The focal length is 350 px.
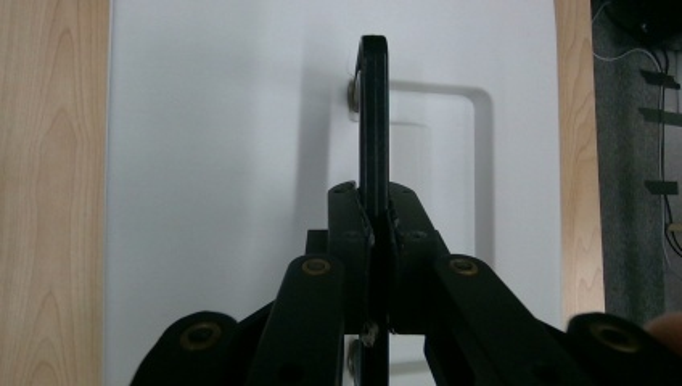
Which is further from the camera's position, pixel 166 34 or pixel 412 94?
pixel 412 94

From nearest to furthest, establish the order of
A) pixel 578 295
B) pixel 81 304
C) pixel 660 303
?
pixel 81 304
pixel 578 295
pixel 660 303

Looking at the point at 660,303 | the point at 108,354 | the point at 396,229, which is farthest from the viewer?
the point at 660,303

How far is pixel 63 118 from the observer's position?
0.811 ft

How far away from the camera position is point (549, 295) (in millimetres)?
213

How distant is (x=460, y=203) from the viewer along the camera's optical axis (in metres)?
0.206

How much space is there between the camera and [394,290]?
0.080 meters

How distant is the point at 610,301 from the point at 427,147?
4.186 feet

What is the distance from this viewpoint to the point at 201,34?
16.8 cm

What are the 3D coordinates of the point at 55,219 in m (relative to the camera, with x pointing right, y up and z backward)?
(-0.198, -0.019, -0.242)

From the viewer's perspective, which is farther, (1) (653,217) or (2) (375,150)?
(1) (653,217)

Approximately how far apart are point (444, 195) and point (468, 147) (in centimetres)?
3.2

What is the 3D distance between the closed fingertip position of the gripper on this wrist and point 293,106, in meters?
0.089

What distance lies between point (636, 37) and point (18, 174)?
1.622 meters

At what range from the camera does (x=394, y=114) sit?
0.647 ft

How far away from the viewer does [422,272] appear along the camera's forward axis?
0.256ft

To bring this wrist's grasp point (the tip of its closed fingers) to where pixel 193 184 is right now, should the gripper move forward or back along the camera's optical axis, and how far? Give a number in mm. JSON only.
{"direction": "forward", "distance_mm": 56}

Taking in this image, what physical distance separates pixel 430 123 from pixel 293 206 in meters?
0.092

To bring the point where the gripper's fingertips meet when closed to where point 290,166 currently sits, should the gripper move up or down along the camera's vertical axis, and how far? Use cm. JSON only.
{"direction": "up", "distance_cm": 2.0}

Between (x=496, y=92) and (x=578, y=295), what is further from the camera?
(x=578, y=295)

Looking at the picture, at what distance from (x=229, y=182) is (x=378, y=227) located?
0.103 metres

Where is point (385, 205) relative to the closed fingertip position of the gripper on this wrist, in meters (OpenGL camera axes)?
(0.003, 0.003, 0.019)

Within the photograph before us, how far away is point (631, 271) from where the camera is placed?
1.135 m

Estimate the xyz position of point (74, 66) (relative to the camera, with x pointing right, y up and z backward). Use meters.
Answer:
(-0.192, 0.091, -0.251)

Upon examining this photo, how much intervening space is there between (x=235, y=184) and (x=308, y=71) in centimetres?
6.8

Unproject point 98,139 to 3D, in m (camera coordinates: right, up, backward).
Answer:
(-0.175, 0.039, -0.251)

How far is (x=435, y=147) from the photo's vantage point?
0.202 metres
